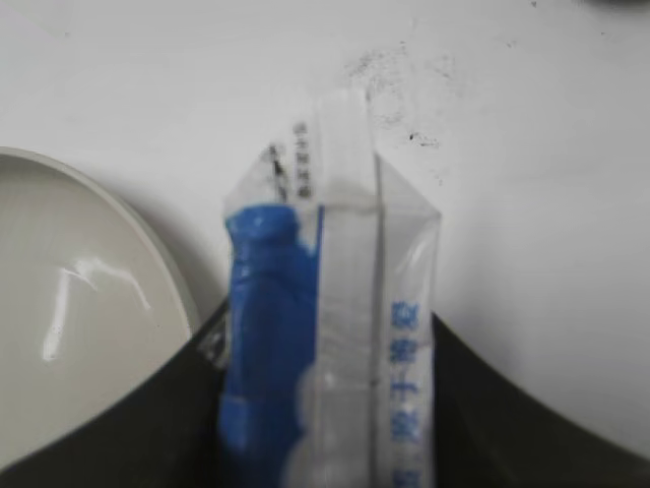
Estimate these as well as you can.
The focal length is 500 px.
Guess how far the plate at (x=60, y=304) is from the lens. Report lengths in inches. 7.6
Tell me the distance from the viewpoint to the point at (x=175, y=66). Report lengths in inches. 7.8
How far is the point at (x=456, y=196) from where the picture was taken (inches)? 6.5
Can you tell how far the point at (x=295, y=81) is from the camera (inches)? 7.3
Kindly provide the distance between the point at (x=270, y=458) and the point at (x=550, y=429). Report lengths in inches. 1.5
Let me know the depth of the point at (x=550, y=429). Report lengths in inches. 2.6
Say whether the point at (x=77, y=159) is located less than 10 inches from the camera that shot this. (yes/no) yes
